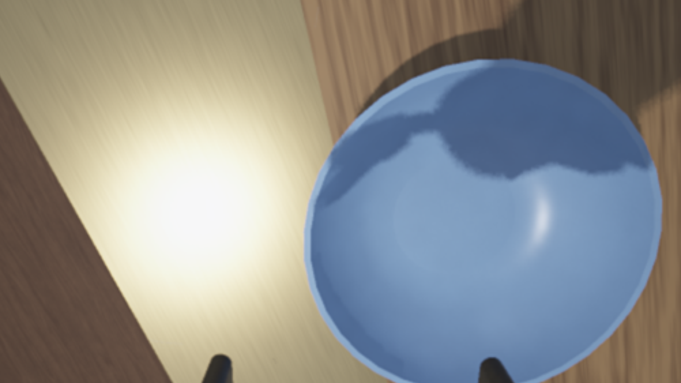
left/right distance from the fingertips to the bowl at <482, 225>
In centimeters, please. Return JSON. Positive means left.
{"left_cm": -7.6}

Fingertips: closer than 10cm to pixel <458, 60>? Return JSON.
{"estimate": false}

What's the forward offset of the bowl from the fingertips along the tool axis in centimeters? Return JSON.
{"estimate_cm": 11.9}

